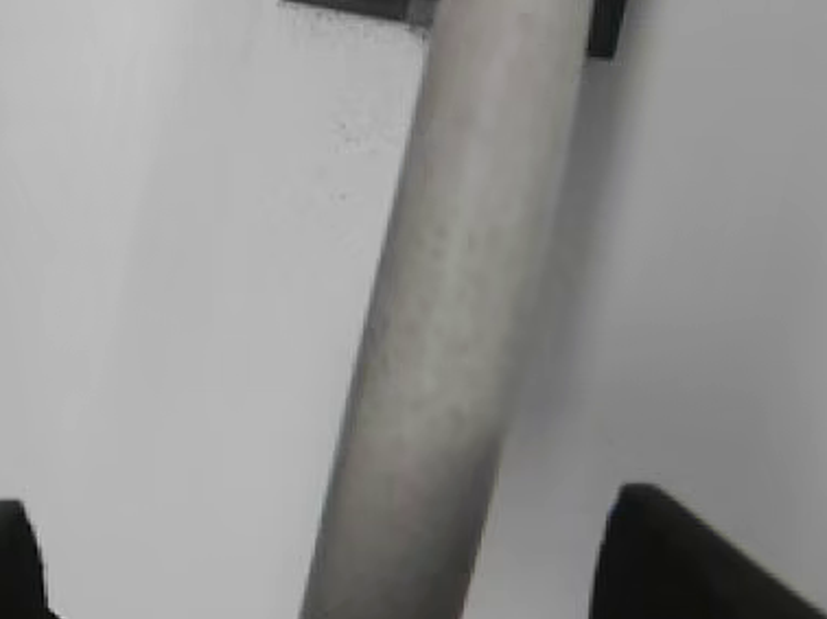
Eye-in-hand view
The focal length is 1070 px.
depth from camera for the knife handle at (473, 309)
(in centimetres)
11.9
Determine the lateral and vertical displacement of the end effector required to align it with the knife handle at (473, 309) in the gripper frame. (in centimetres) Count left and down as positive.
(-1.7, -2.9)
